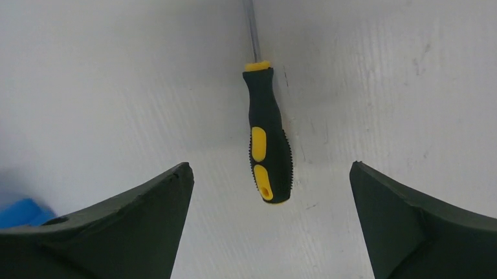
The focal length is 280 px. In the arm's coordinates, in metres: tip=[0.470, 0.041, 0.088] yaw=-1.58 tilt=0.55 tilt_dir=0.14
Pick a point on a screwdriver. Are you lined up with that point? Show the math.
Screwdriver: at (269, 144)
Spot straight below the gripper: (278, 137)
Error right in the image ≈ -0.005 m
Error up in the image ≈ -0.005 m
Image right, in the arm's axes = (cos(yaw), sin(yaw)) = (cos(-1.58), sin(-1.58)) = (-0.009, -1.000)
Image up, in the arm's axes = (-sin(yaw), cos(yaw)) = (1.000, -0.009)
Move = error right × image right + error up × image up = -0.005 × (-0.009, -1.000) + (-0.005) × (1.000, -0.009) = (-0.005, 0.005) m
Target = tip + move = (0.470, 0.041) + (-0.005, 0.005) = (0.465, 0.046) m
Distance to move = √((-0.005)² + 0.005²) = 0.007 m
Lined up (within 0.02 m)? 0.007 < 0.02, so yes
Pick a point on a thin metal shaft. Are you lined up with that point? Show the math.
Thin metal shaft: at (248, 9)
Spot straight below the gripper: (278, 137)
Error right in the image ≈ -0.020 m
Error up in the image ≈ 0.081 m
Image right, in the arm's axes = (cos(yaw), sin(yaw)) = (cos(-1.58), sin(-1.58)) = (-0.009, -1.000)
Image up, in the arm's axes = (-sin(yaw), cos(yaw)) = (1.000, -0.009)
Move = error right × image right + error up × image up = -0.020 × (-0.009, -1.000) + 0.081 × (1.000, -0.009) = (0.081, 0.019) m
Target = tip + move = (0.470, 0.041) + (0.081, 0.019) = (0.551, 0.060) m
Distance to move = √(0.081² + 0.019²) = 0.083 m
Lined up (within 0.02 m)? 0.083 ≥ 0.02, so no
